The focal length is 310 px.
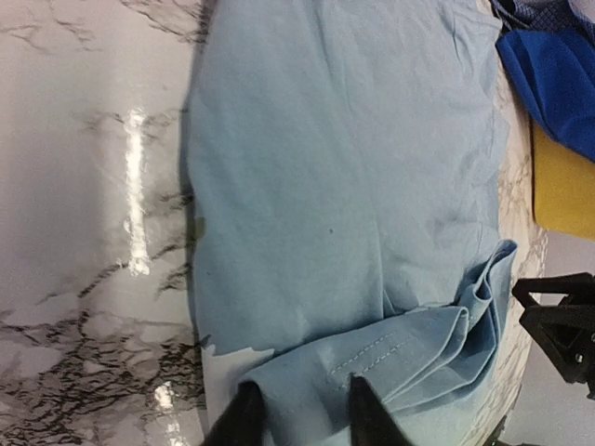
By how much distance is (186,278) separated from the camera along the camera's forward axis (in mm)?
100

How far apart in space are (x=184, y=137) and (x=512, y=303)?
42.8cm

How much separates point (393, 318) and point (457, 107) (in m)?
0.14

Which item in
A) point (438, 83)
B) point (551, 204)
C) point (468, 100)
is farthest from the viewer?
point (551, 204)

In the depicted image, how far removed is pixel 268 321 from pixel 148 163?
0.07m

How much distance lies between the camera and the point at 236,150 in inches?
3.68

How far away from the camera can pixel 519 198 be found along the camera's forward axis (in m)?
0.32

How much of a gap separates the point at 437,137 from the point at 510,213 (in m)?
0.20

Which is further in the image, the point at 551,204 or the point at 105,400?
the point at 551,204

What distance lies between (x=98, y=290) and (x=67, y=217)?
0.080 ft

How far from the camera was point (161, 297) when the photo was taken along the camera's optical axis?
3.74 inches

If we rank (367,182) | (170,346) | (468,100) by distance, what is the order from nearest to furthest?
1. (170,346)
2. (367,182)
3. (468,100)

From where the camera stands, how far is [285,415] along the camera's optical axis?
85 millimetres

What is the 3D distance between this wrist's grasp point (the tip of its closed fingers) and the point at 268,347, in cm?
2.1

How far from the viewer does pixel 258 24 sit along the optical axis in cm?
9.1

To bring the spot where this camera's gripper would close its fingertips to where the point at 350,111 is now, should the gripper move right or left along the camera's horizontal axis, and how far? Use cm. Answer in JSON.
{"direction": "right", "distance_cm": 1.9}

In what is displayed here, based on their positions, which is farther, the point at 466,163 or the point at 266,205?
the point at 466,163

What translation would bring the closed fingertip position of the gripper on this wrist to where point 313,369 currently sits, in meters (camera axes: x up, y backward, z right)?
(0.005, -0.007, 0.003)

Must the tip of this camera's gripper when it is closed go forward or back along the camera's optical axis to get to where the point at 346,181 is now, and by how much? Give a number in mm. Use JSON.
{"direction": "forward", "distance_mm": 24}

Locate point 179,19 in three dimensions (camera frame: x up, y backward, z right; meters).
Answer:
(0.073, -0.087, -0.043)

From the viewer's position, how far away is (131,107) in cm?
8.3

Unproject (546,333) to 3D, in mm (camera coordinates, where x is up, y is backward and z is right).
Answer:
(-76, -175, 179)

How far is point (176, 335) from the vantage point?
0.10 metres

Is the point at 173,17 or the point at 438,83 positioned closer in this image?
the point at 173,17

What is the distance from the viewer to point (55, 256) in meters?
0.07

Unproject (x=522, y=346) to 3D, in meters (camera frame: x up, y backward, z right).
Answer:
(-0.220, -0.463, 0.413)

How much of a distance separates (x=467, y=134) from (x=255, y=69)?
6.32 inches
